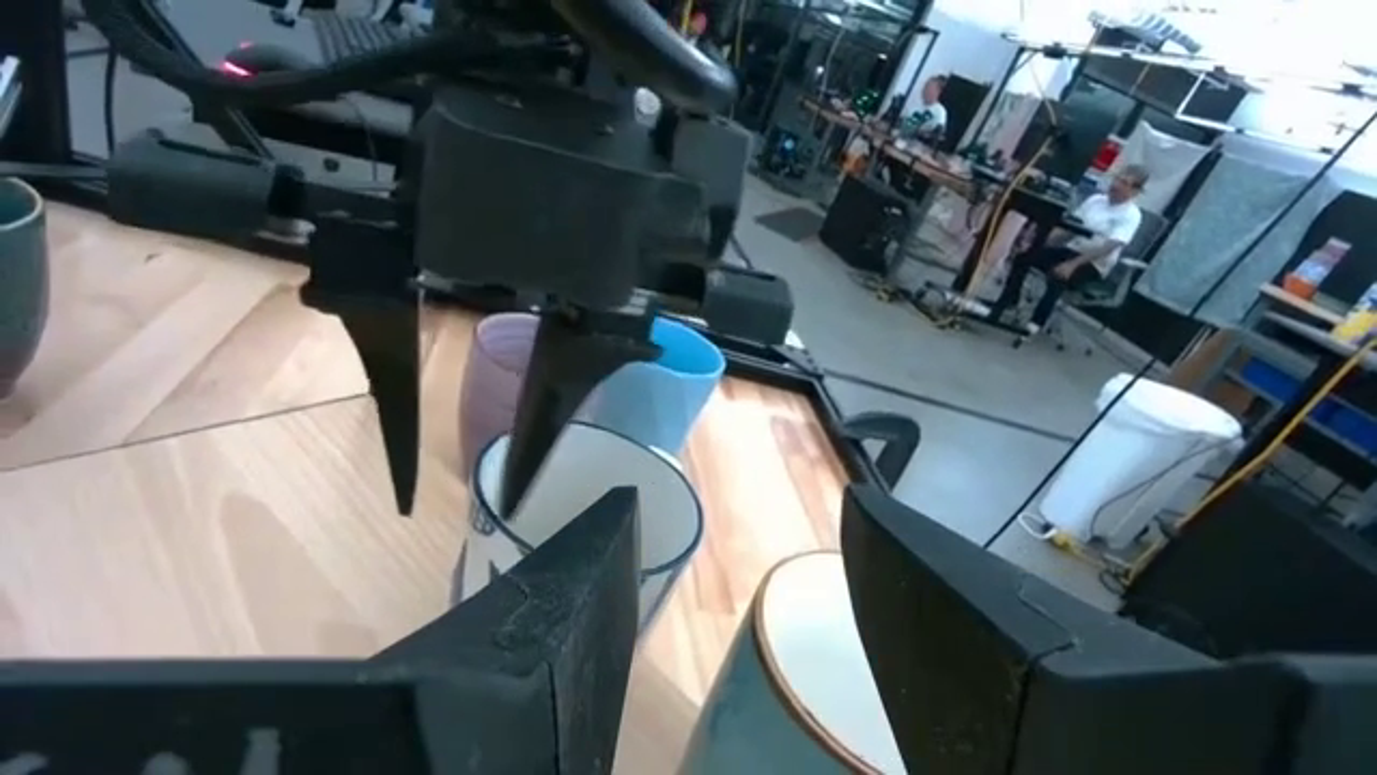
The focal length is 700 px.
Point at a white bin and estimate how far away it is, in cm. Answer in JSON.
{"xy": [1165, 431], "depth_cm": 232.2}
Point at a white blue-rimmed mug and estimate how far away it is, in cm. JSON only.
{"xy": [599, 461], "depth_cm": 28.3}
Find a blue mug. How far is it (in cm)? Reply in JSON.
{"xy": [648, 401], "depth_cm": 50.8}
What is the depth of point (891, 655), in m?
0.09
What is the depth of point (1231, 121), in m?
4.48
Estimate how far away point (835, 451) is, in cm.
69.3
